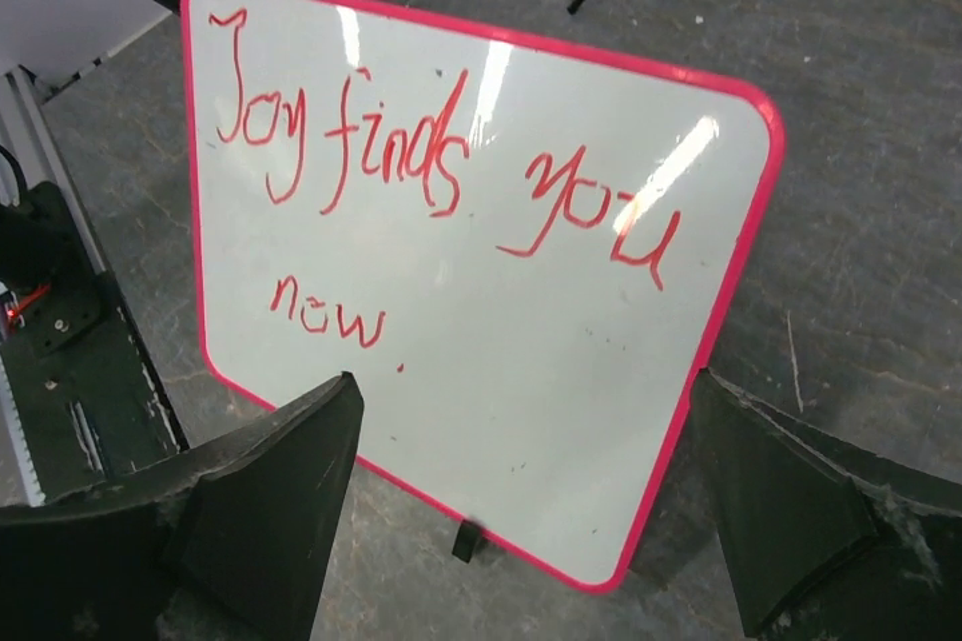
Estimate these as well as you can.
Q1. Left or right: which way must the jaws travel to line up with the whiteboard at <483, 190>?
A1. Left.

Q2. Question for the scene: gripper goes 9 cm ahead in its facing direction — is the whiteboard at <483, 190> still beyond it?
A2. Yes.

